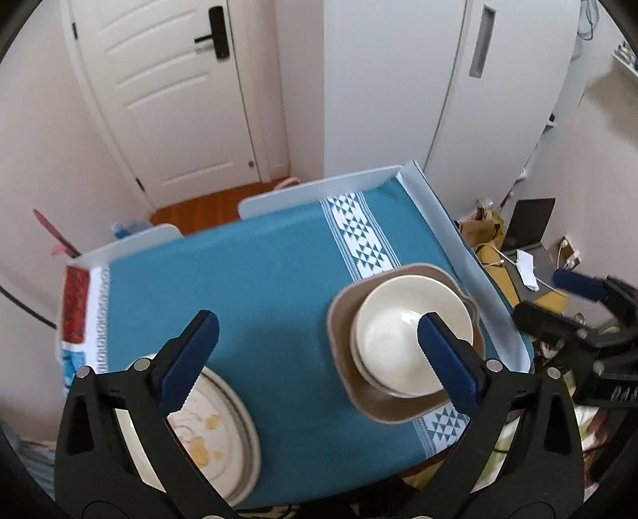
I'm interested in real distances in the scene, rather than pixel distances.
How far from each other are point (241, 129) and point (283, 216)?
92.6 cm

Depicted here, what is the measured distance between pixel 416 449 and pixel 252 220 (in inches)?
15.81

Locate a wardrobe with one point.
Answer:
(399,80)

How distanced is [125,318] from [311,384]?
30.2cm

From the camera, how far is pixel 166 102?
0.782 meters

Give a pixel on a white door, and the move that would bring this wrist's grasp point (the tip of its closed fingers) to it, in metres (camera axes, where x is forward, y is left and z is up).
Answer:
(168, 100), offset (0.647, 0.670, 0.708)

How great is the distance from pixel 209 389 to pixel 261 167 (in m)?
1.260

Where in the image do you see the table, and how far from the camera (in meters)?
(259,280), 0.333 meters

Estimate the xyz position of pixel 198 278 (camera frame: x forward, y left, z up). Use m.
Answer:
(0.331, 0.178, -0.039)

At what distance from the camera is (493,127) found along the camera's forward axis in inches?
20.19

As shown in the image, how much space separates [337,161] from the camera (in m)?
0.509

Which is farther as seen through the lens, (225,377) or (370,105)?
(370,105)

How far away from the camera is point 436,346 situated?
0.288 ft

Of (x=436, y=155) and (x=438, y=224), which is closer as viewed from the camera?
(x=438, y=224)

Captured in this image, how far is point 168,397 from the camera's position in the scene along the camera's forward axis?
6.0 cm

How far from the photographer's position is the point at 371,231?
1.197 feet

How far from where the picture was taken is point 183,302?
0.309m

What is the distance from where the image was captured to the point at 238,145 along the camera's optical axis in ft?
3.681

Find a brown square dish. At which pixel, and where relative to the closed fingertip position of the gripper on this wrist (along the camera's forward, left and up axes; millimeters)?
[343,319], offset (110, -26, -35)

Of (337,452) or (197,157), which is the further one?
(197,157)

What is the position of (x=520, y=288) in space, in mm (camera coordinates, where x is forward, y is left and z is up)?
(636, -717, -132)
